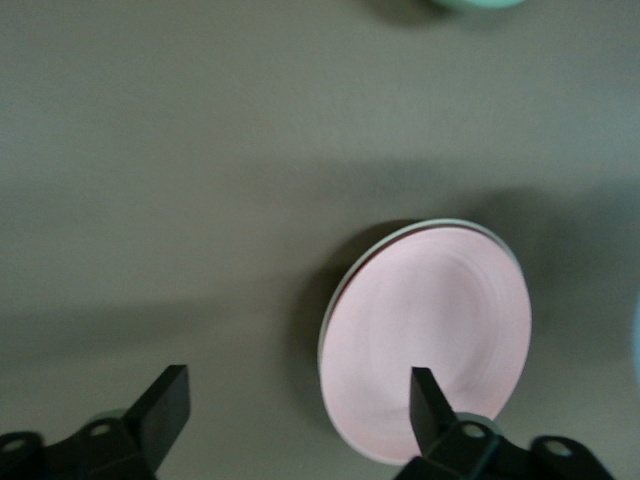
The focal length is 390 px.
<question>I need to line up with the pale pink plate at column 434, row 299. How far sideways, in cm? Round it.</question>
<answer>Right by 10 centimeters.</answer>
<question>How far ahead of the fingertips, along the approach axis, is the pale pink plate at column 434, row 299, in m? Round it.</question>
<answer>0.15 meters.</answer>
